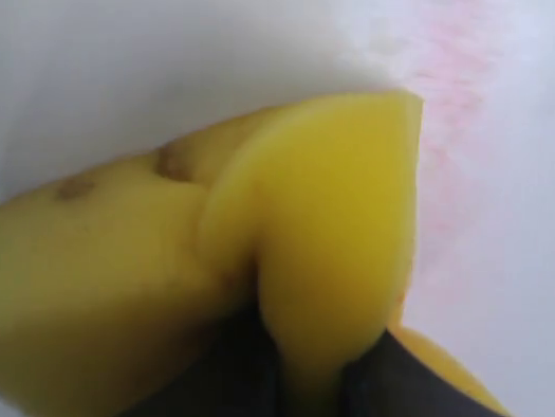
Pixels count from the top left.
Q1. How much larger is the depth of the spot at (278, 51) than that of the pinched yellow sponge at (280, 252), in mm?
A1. 27 mm

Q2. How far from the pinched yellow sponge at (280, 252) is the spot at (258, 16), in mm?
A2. 57 mm

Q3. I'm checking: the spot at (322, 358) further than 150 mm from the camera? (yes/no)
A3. no

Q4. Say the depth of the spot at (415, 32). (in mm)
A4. 126 mm

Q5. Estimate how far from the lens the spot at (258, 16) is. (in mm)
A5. 120 mm

